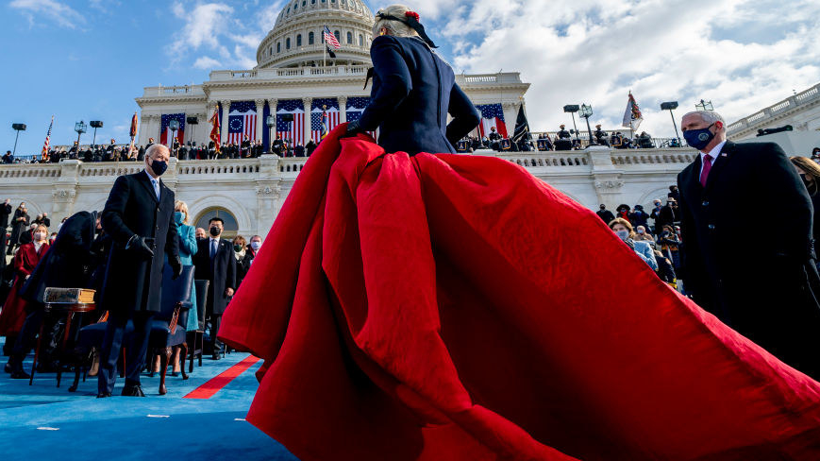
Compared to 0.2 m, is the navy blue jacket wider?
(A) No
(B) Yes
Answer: (B) Yes
